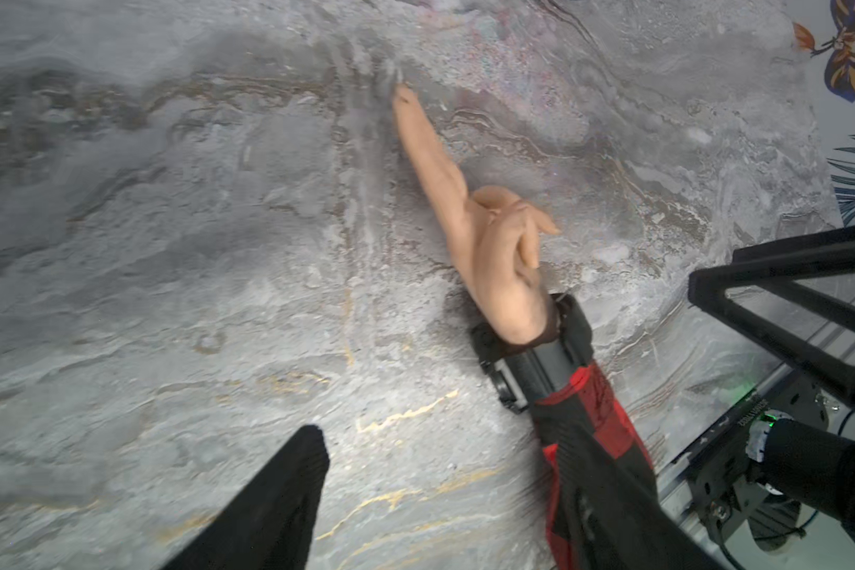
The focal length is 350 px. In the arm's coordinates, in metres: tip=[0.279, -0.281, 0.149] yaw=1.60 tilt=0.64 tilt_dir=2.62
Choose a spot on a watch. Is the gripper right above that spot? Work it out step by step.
Watch: at (529, 373)
Where the gripper would land: (365, 347)
Gap right in the image ≈ 0.091 m
Gap up in the image ≈ -0.013 m
Image right, in the arm's axes = (cos(yaw), sin(yaw)) = (cos(1.60), sin(1.60)) = (-0.029, 1.000)
Image up, in the arm's axes = (-sin(yaw), cos(yaw)) = (-1.000, -0.029)
Move = gap right × image right + gap up × image up = 0.091 × (-0.029, 1.000) + (-0.013) × (-1.000, -0.029) = (0.010, 0.091) m
New position = tip + move = (0.279, -0.281) + (0.010, 0.091) = (0.289, -0.190) m
Distance to move = √(0.010² + 0.091²) = 0.092 m
Lined up (within 0.02 m)? 0.092 ≥ 0.02, so no
